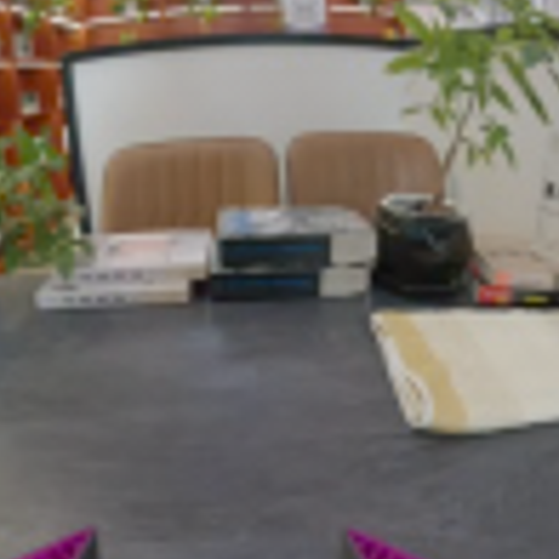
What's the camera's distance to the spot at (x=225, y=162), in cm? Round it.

112 cm

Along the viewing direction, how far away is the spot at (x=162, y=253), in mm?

679 mm

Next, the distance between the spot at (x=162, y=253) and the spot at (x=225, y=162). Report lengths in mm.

501 mm

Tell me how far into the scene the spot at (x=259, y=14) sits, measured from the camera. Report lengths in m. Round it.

4.38 m

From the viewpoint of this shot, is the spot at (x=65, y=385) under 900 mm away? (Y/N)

Y

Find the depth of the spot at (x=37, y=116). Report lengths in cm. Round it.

353 cm

